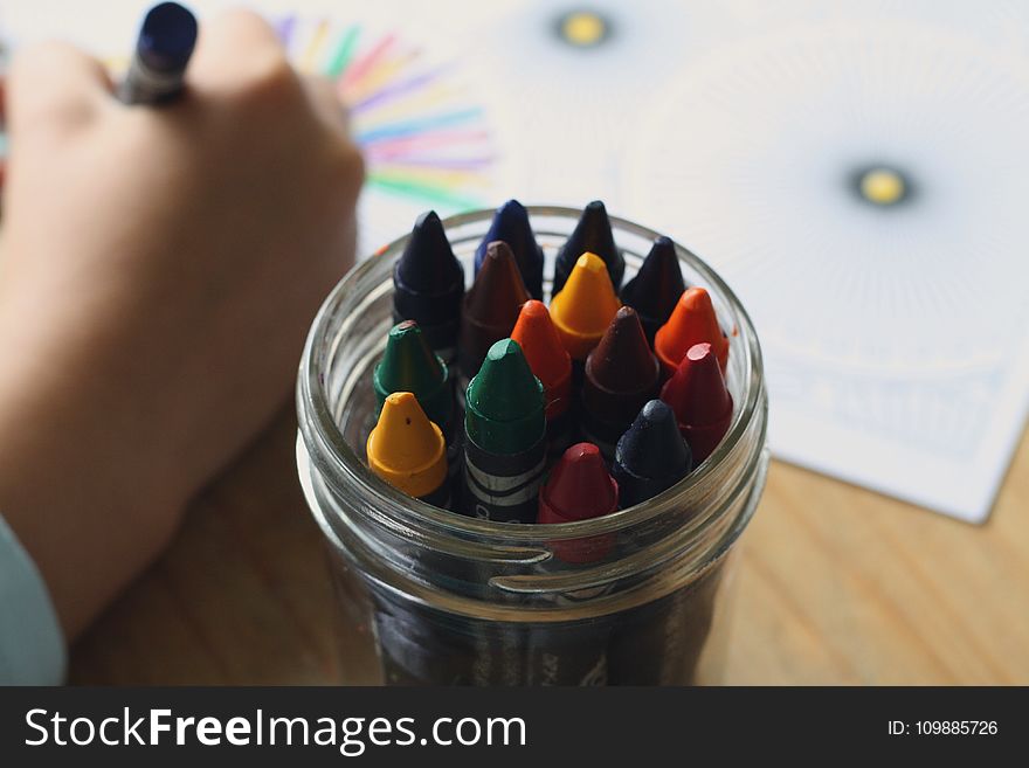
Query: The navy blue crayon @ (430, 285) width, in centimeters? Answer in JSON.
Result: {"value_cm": 1}
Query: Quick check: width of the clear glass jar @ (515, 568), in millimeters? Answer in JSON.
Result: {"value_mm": 68}
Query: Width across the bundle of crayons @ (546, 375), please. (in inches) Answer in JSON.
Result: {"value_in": 2}
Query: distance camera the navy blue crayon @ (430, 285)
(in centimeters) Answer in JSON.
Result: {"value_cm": 27}
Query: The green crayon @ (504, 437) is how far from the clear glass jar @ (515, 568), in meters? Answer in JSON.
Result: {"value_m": 0.02}
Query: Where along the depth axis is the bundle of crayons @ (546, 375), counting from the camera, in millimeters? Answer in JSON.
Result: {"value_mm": 265}
